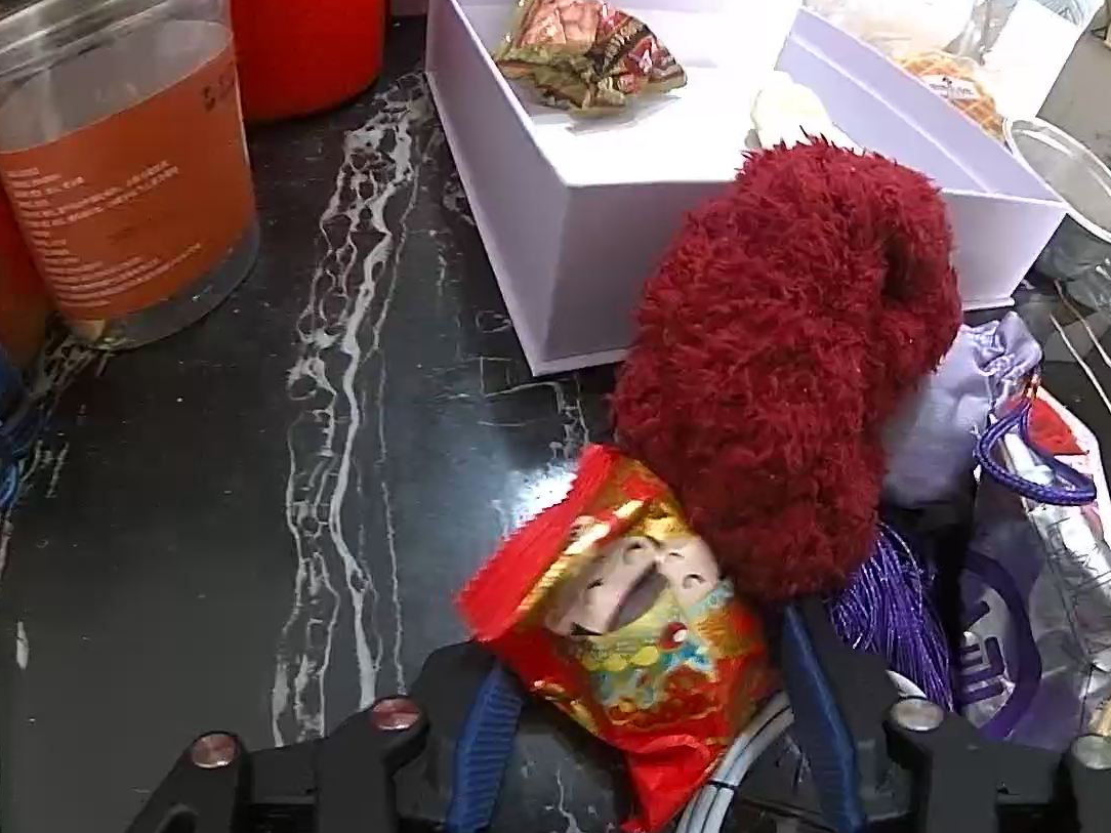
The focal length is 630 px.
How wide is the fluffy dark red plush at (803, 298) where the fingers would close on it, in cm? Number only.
5.6
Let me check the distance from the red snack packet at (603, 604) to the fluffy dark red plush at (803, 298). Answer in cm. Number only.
6.0
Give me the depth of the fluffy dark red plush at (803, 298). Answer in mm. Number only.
103
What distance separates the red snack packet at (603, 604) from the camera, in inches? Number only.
3.8
